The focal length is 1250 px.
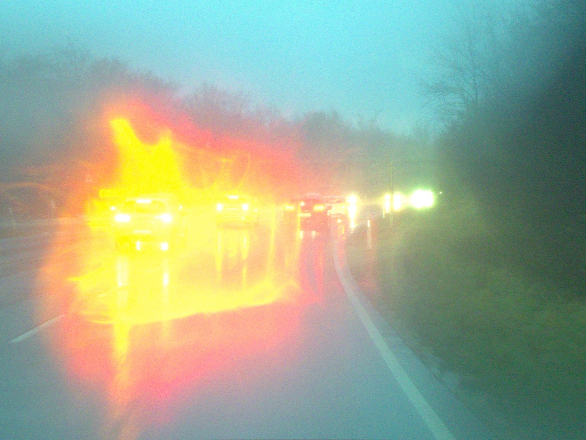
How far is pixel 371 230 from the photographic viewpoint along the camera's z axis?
34.9 meters

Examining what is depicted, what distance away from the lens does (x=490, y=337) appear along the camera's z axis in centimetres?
1383

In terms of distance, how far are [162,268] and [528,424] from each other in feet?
85.6

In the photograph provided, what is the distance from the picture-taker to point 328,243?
47230 mm

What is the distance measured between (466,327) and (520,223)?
1960 cm

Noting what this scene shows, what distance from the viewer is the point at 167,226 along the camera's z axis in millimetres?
35202

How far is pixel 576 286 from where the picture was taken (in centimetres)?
2536

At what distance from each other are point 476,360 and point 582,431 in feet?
12.1

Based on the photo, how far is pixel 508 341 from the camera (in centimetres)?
1380

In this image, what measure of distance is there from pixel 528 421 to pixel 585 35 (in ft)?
65.8

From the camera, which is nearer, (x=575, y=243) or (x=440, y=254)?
(x=575, y=243)

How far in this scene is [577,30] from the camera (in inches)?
1101

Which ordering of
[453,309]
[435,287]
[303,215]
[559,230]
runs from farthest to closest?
[303,215] → [559,230] → [435,287] → [453,309]

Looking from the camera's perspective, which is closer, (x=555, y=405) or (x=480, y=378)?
(x=555, y=405)

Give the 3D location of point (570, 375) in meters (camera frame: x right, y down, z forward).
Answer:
(2.63, 1.47, 11.92)

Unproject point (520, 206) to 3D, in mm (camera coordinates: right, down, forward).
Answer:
(6356, -374, 35080)

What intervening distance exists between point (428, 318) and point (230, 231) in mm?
42473

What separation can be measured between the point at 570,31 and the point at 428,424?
2028 centimetres

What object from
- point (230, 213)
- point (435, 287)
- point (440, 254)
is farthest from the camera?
point (230, 213)

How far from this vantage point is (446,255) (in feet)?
110

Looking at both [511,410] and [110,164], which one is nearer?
[511,410]

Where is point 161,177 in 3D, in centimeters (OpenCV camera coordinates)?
(-786, -253, 7505)

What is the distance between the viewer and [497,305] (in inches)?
715
